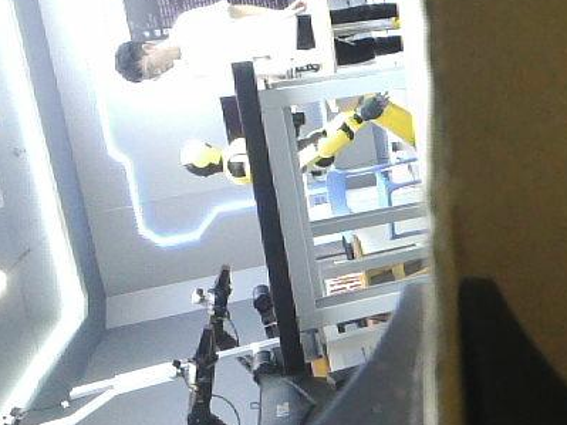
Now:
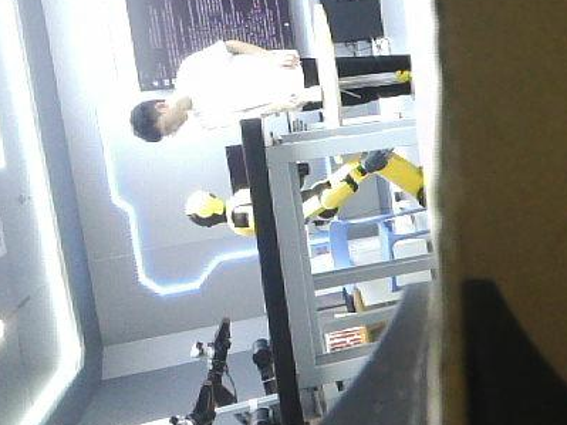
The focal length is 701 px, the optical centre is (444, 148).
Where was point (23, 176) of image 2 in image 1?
[17, 130]
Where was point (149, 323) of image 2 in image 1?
[151, 273]
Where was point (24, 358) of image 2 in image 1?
[27, 309]
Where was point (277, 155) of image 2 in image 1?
[271, 99]
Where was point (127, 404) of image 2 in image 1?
[131, 351]
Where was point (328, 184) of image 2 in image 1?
[325, 133]
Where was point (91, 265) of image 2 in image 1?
[90, 216]
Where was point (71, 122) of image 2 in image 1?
[63, 74]
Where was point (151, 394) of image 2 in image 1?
[155, 341]
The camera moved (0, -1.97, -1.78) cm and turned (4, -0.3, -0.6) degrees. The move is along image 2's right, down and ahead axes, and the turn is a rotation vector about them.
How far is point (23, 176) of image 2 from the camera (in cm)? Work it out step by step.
In image 1: (17, 130)
Lens distortion: small
With the camera's turn undone = (17, 130) rotated by (-4, 0.3, 0.6) degrees = (22, 174)
Parallax in y = 174 - 176 = -2 px, too small to triangulate
Depth ≈ 499.0 cm
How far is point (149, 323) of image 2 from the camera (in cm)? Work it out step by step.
In image 1: (151, 273)
Lens distortion: small
With the camera's turn undone = (151, 273) rotated by (-4, 0.3, 0.6) degrees = (149, 321)
Parallax in y = 321 - 323 = -2 px, too small to triangulate
Depth ≈ 580.2 cm
